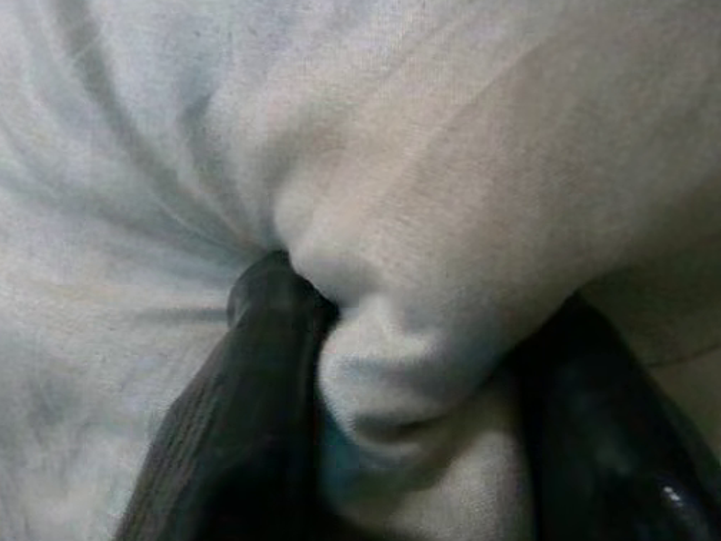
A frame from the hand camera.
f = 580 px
Estimate the camera's range to point (389, 464). Round it. 7 cm
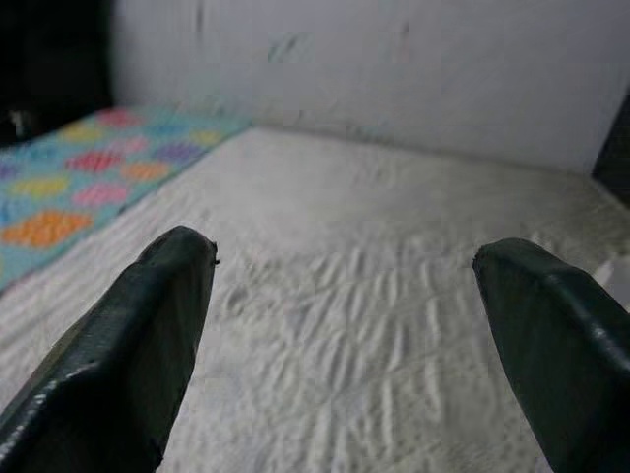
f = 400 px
Estimate the camera's range to point (254, 299). Round it. 68 cm
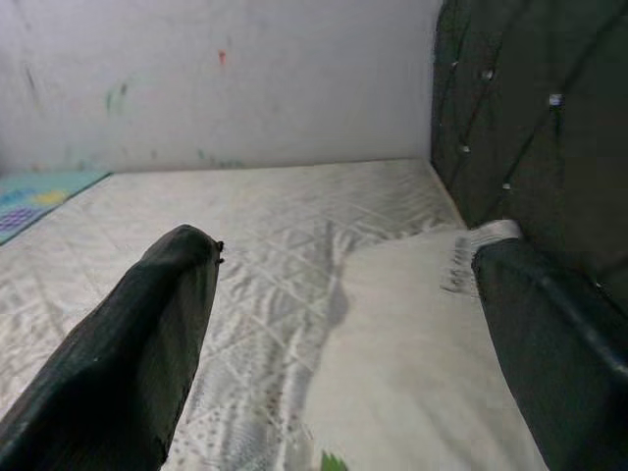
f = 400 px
Estimate the camera's range to point (467, 344). Round it. 44 cm
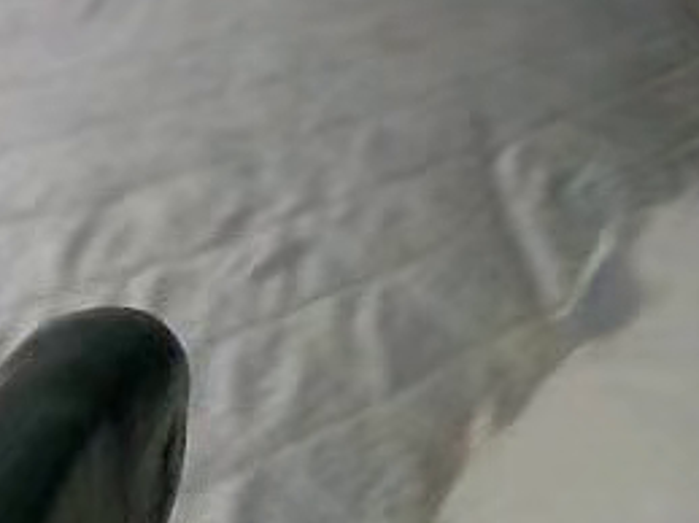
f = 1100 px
Estimate the camera's range to point (74, 518). Round it. 8 cm
